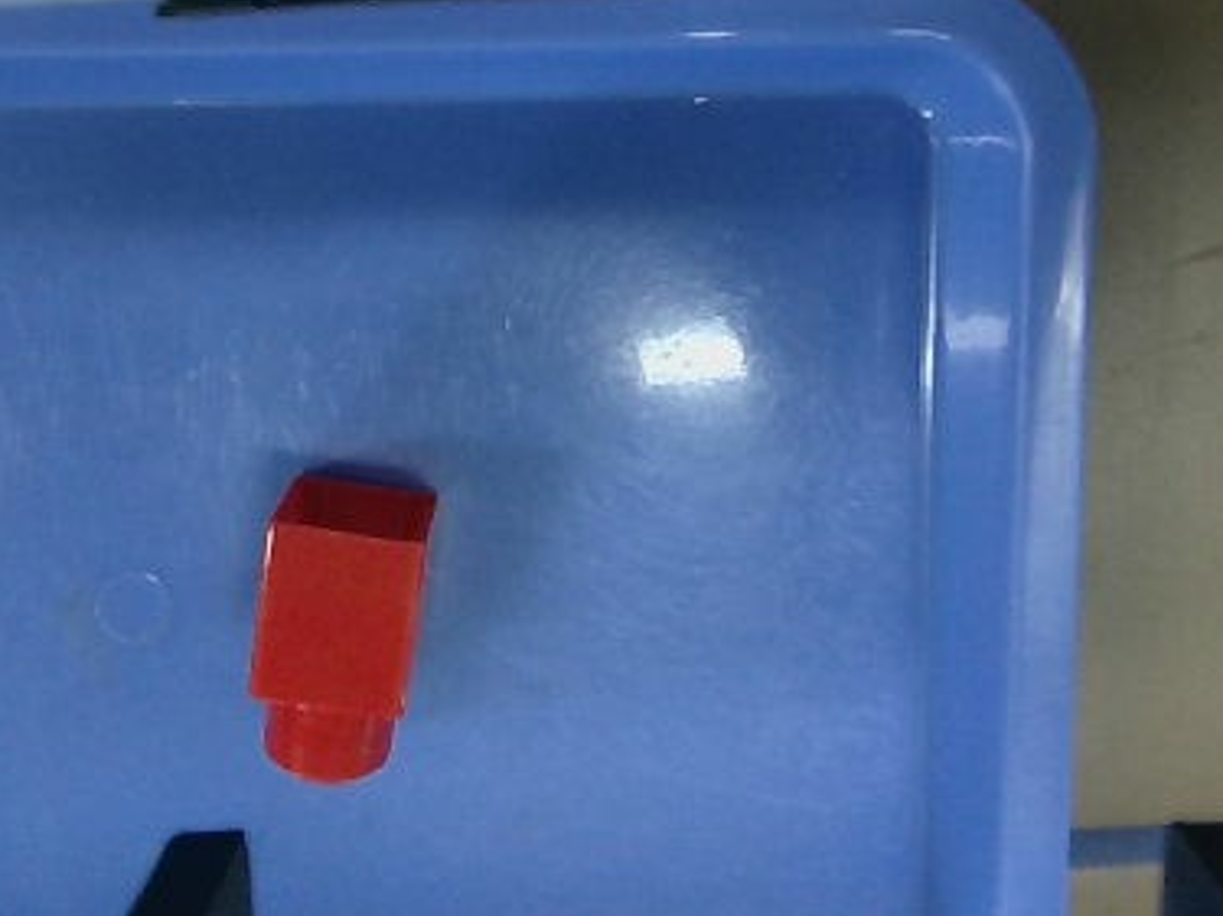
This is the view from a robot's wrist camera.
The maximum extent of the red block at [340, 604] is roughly 6.1 cm.
